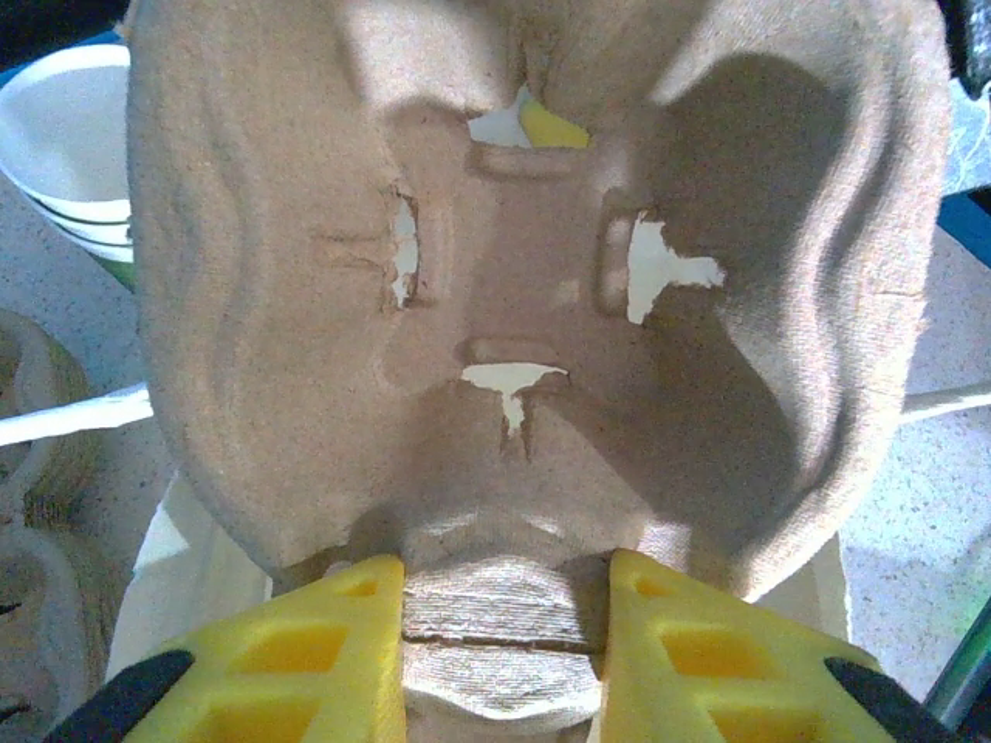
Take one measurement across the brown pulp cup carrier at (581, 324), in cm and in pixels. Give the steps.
Physical size ≈ 10.5 cm
Opposite edges: (143, 324), (918, 324)
Size in the image = 918 - 143 = 775 px
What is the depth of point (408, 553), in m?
0.090
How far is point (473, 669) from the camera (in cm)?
8.7
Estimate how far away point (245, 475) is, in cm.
8.9
